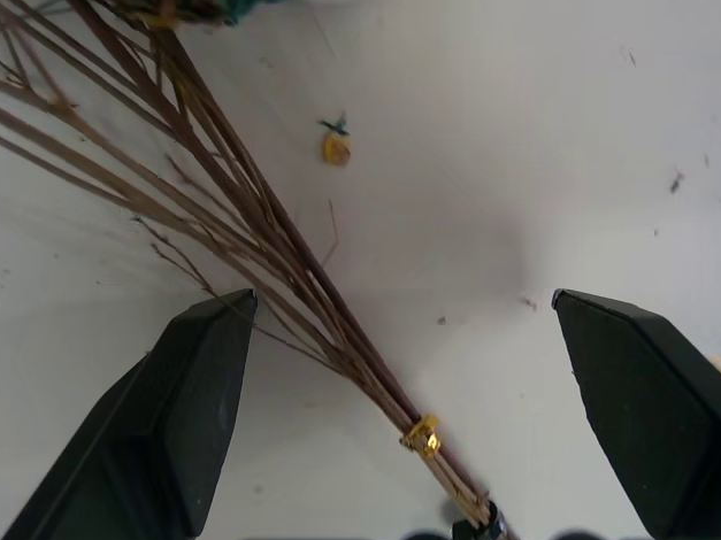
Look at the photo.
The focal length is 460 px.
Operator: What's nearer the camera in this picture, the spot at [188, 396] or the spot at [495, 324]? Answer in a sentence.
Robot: Between the spot at [495, 324] and the spot at [188, 396], the nearer to the camera turns out to be the spot at [188, 396].
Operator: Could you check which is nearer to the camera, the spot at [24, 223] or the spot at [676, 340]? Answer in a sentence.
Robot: Looking at the spot at [24, 223] and the spot at [676, 340], the camera sits closer to the spot at [676, 340].
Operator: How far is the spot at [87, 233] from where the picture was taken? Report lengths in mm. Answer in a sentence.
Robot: The spot at [87, 233] lies at roughly 102 mm from the camera.
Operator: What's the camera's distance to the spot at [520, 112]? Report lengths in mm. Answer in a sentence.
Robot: The spot at [520, 112] is at a depth of 118 mm.
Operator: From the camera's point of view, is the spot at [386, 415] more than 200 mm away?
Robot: no
